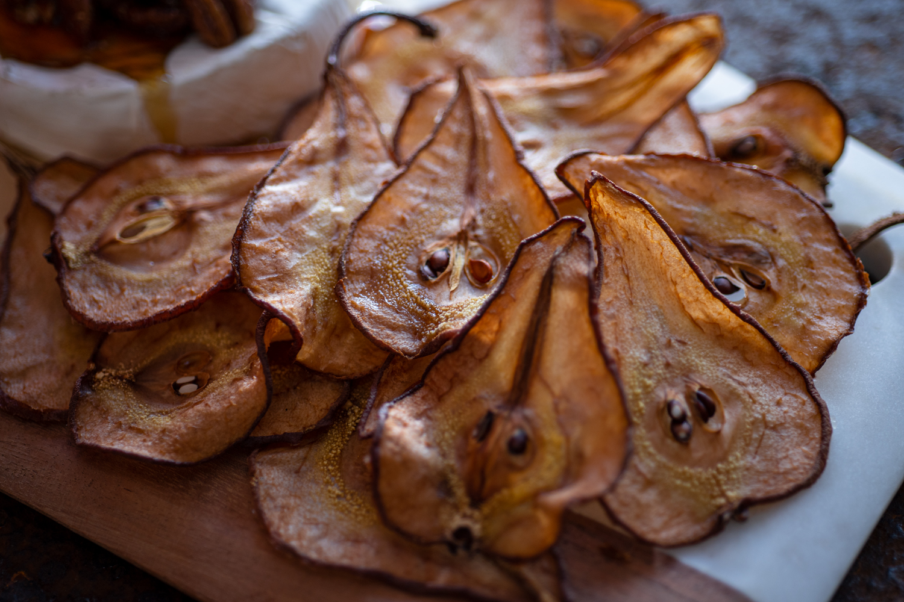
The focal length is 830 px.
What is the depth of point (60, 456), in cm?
19.8
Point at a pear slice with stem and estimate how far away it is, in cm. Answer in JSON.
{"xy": [508, 415], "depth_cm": 17.0}
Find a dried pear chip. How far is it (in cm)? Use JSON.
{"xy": [692, 383], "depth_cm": 18.1}
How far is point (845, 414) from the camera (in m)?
0.194
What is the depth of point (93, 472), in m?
0.194
